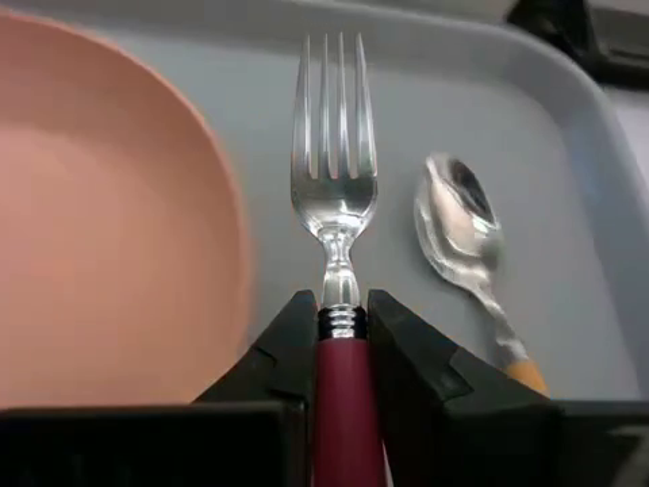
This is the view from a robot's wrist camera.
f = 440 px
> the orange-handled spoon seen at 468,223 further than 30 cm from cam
No.
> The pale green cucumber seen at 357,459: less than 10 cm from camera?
No pale green cucumber in this image.
